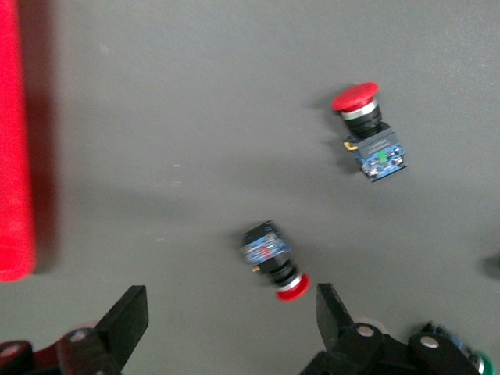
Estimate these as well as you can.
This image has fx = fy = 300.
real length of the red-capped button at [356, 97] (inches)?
1.5 inches or so.
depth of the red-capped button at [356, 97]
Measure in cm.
Approximately 23.5 centimeters.
